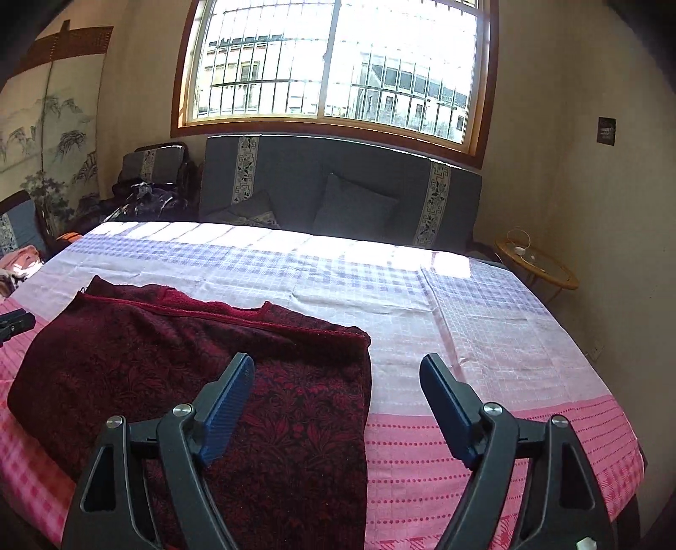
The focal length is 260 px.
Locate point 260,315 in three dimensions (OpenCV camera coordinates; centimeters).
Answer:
(-9.6, 3.6, 31.6)

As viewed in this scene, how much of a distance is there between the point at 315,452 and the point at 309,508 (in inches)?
1.78

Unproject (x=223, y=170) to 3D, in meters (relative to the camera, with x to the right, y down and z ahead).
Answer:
(-0.615, -0.636, 1.220)

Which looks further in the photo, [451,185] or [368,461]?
[451,185]

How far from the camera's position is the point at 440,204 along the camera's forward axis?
1.211m

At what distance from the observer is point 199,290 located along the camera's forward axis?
0.374m

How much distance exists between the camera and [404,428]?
22.7cm

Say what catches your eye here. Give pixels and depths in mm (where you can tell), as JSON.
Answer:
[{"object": "folded dark red floral-patterned garment", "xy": [203, 380]}, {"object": "grey cushioned sofa", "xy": [299, 173], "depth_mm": 1208}, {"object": "pink-and-lilac checked cloth", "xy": [485, 338], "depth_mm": 358}, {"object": "small round wooden side table", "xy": [537, 262]}]

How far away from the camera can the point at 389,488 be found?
0.172 m

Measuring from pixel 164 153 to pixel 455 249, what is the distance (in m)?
1.799

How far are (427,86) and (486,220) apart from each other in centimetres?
95.4

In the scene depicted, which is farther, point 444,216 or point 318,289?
point 444,216

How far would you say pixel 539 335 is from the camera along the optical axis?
0.371 metres

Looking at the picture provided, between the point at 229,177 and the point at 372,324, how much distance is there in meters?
1.257

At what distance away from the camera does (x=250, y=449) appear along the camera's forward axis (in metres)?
0.154

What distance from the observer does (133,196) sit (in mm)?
876

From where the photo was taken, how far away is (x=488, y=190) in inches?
52.53

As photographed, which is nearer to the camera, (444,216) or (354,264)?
(354,264)
